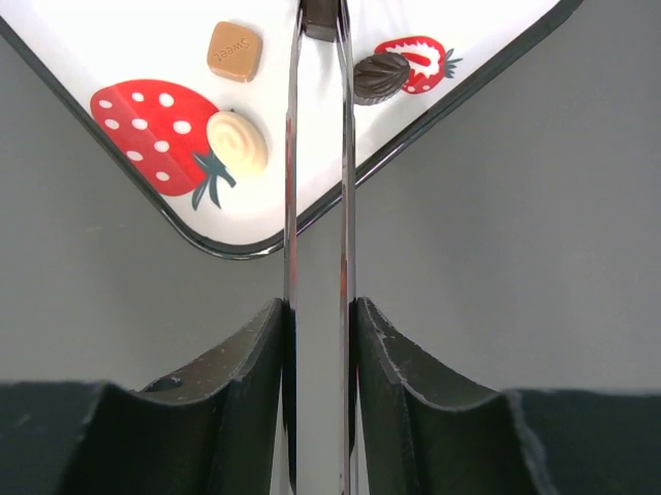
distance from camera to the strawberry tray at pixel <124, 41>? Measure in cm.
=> Looks like 21.5 cm.
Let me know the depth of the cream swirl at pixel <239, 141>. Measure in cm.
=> I'd estimate 21.9 cm.
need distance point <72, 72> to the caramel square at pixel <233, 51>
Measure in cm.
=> ~8.8 cm
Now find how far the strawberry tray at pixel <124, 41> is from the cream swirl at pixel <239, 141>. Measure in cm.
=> I get 8.1 cm.
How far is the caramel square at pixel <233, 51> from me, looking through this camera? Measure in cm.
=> 21.3 cm, roughly.
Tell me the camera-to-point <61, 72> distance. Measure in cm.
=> 21.2 cm, roughly.
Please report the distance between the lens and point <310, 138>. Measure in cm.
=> It's about 22.4 cm away.
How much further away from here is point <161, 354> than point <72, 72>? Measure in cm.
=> My estimate is 4.1 cm.
